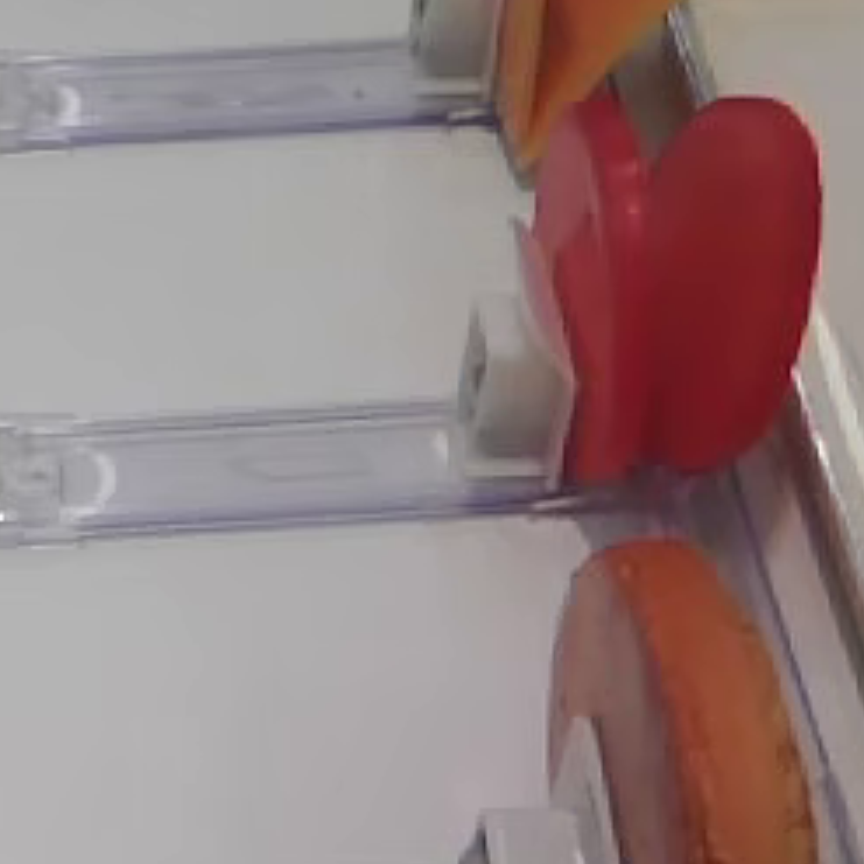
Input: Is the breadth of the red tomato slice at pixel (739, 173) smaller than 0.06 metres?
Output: yes
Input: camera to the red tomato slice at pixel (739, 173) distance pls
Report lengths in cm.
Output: The camera is 32 centimetres from the red tomato slice at pixel (739, 173).
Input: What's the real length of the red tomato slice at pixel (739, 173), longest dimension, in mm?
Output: I'd put the red tomato slice at pixel (739, 173) at 71 millimetres.
